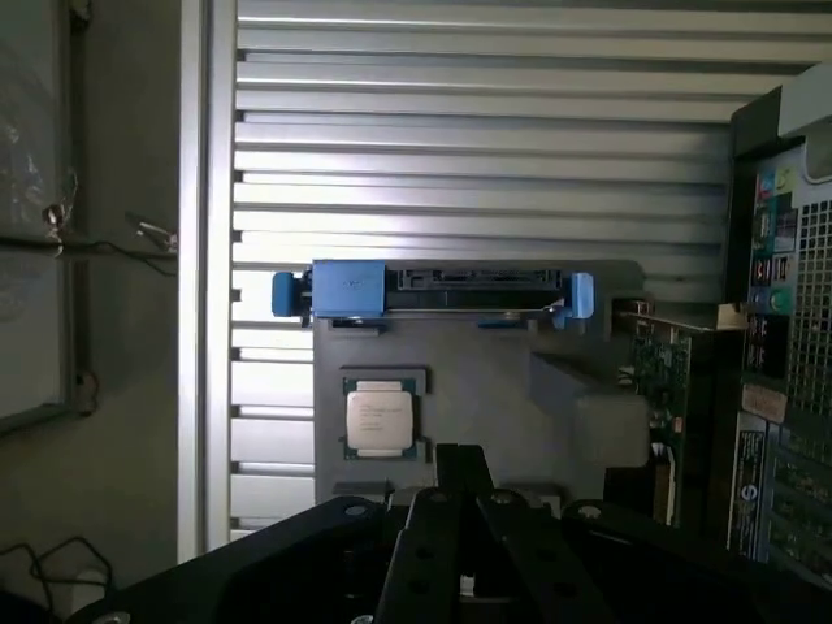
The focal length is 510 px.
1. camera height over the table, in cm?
34.6 cm
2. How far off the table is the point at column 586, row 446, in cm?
14.3 cm
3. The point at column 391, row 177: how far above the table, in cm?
0.0 cm
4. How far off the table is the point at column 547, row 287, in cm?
15.6 cm
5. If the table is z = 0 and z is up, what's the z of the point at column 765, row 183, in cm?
3.1 cm
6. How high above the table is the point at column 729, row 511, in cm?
1.9 cm
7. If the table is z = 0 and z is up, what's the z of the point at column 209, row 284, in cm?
0.0 cm
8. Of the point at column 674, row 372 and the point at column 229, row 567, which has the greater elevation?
the point at column 229, row 567
